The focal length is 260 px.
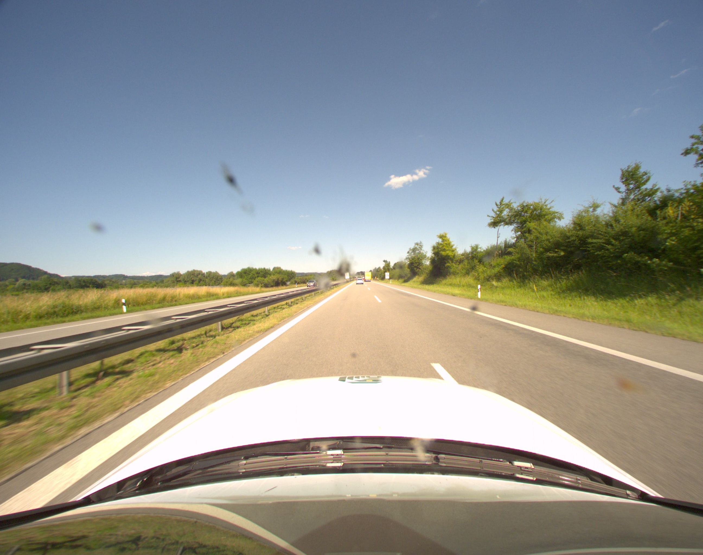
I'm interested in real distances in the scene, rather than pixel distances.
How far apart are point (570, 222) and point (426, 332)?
45.0 feet

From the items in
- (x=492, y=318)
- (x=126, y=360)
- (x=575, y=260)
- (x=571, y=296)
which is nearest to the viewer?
(x=126, y=360)

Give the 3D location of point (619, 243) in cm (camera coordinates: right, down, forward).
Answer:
(1184, -145, 1186)

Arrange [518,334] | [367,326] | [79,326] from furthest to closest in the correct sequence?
[79,326] > [367,326] > [518,334]

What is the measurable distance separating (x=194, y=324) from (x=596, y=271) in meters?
17.5

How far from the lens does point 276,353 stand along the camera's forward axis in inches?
211

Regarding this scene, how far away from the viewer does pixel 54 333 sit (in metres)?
10.0

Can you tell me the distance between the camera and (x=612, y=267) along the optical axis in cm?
1287

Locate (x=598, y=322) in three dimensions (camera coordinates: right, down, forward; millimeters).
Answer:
(7638, 1448, 8292)

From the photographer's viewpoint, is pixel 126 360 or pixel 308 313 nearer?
pixel 126 360

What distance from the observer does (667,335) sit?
21.2 ft

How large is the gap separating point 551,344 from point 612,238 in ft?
33.6

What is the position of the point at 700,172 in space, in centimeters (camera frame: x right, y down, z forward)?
(1147, -341, 877)

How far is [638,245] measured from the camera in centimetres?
1115

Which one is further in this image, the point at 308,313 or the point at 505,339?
the point at 308,313

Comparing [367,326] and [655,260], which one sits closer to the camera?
[367,326]

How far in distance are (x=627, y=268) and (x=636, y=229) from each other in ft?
5.58

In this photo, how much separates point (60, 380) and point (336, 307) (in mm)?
10375

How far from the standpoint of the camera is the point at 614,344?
5.58 metres

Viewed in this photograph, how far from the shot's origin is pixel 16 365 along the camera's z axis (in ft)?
9.24

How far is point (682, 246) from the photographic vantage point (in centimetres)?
927

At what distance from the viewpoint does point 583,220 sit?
14436 millimetres

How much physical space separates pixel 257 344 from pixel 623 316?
35.9 ft
